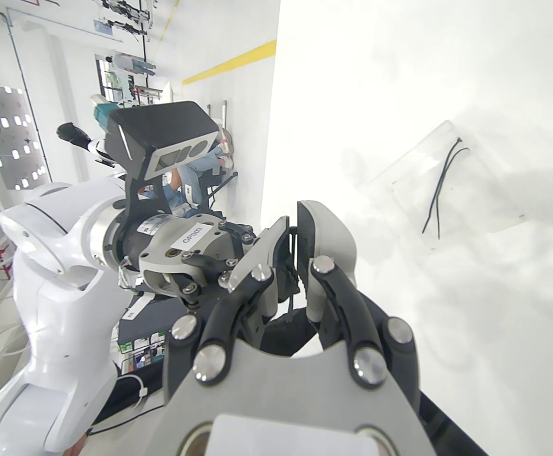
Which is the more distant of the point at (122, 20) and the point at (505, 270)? the point at (122, 20)
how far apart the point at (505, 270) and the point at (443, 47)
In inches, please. 8.1 inches
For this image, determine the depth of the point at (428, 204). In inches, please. 8.0 inches
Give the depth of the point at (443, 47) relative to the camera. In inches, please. 6.8 inches
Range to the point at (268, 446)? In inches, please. 1.8 inches
